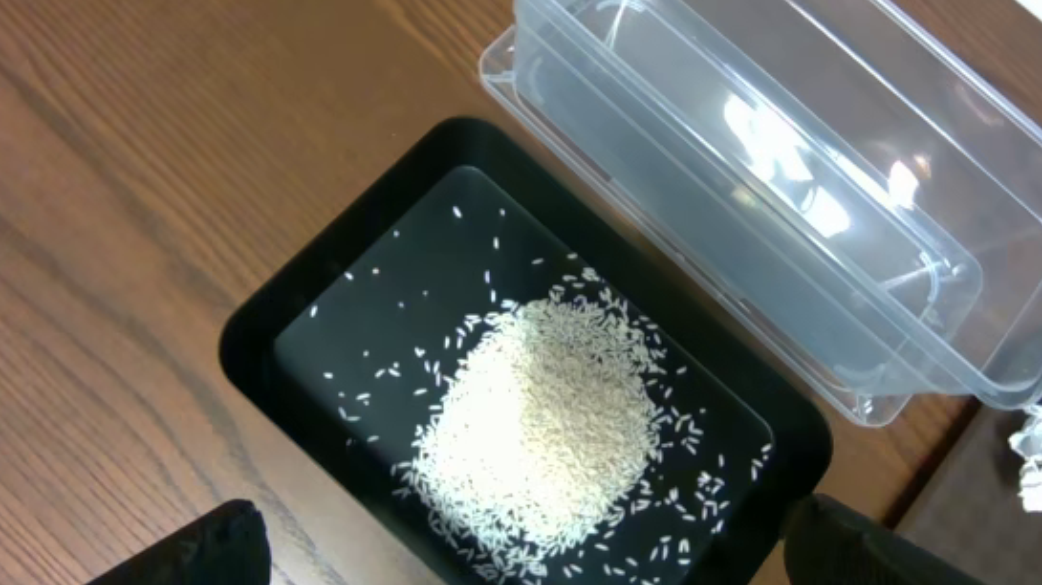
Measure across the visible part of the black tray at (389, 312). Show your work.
True size: about 20.1 cm
Edges: (407, 546), (658, 273)
Size in the image = sqrt((658 - 407)^2 + (546 - 273)^2) = 371 px
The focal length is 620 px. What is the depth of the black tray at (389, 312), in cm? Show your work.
Distance = focal length * true size / size in the image = 620 * 20.1 / 371 = 33.6 cm
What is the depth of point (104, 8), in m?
0.365
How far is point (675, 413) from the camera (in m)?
0.349
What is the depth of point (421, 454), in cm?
32.7
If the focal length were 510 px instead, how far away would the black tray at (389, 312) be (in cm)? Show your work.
Distance = focal length * true size / size in the image = 510 * 20.1 / 371 = 27.6 cm
